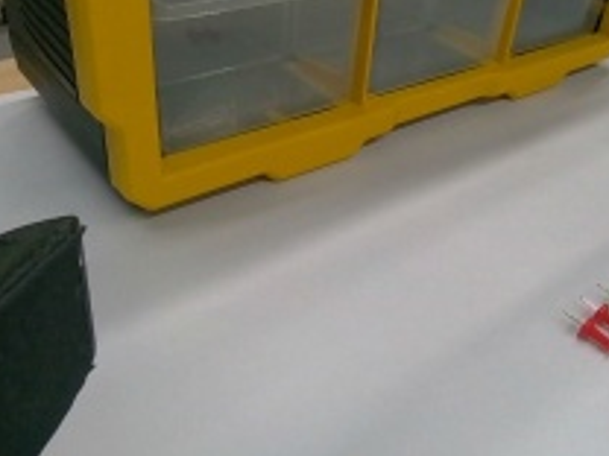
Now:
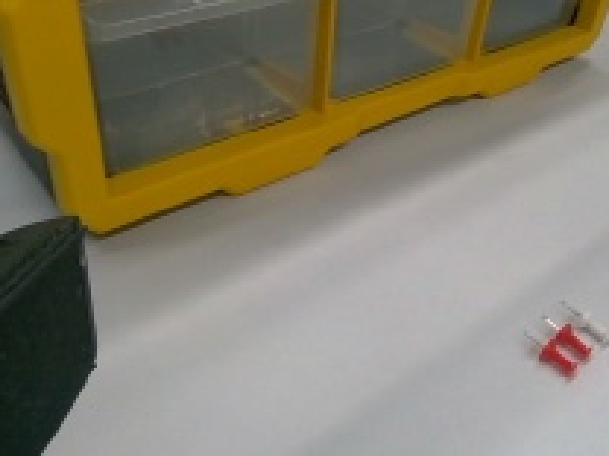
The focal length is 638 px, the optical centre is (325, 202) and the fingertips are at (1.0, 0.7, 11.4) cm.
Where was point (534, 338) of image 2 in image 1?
[573, 316]
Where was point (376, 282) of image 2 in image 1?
[415, 263]
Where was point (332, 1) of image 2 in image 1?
out of view
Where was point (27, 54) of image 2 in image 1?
[99, 28]
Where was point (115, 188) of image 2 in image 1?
[167, 167]
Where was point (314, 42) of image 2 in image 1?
[356, 35]
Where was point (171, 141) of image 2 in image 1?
[218, 126]
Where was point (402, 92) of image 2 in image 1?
[435, 88]
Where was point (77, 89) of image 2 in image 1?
[141, 65]
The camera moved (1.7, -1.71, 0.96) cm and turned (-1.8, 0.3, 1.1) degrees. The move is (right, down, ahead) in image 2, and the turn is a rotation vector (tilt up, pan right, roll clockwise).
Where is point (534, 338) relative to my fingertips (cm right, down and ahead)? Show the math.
In image 1: (573, 316)
Lens distortion: small
Corrected for the turn = (573, 316) rotated by (1.8, -0.3, -1.1) degrees = (570, 291)
Shift in y = 291 - 338 = -47 px
Pixels from centre = 291 - 202 = 89 px
Depth = (focal length * move down - pixels from centre * move ahead) / shift = (638 * (-1.71) - 89 * 0.96) / (-47) = (-1090.98 - 85.44) / (-47) = -1176.42 / (-47) = 25.0 cm
Right of the camera = (x - centre x) * depth / focal length = (534 - 325) * 25.0 / 638 = 8.2 cm
Down from the camera = (y - centre y) * depth / focal length = (338 - 202) * 25.0 / 638 = 5.3 cm
Offset = (right, down, depth) - fingertips = (8.2, 5.3, 25.0) - (1.0, 0.7, 11.4) = (7.2, 4.6, 13.6) cm
Would closing now pinch that exact spot? no
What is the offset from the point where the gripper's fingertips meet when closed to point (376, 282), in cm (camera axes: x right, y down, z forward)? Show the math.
In image 1: (415, 263)
Lens distortion: small
Corrected for the turn = (415, 263) rotated by (1.8, -0.3, -1.1) degrees = (412, 241)
Shift in y = 241 - 282 = -41 px
Pixels from centre = 241 - 202 = 39 px
Depth = (focal length * move down - pixels from centre * move ahead) / shift = (638 * (-1.71) - 39 * 0.96) / (-41) = (-1090.98 - 37.44) / (-41) = -1128.42 / (-41) = 27.5 cm
Right of the camera = (x - centre x) * depth / focal length = (376 - 325) * 27.5 / 638 = 2.2 cm
Down from the camera = (y - centre y) * depth / focal length = (282 - 202) * 27.5 / 638 = 3.4 cm
Offset = (right, down, depth) - fingertips = (2.2, 3.4, 27.5) - (1.0, 0.7, 11.4) = (1.2, 2.7, 16.1) cm
Would closing now pinch that exact spot? no
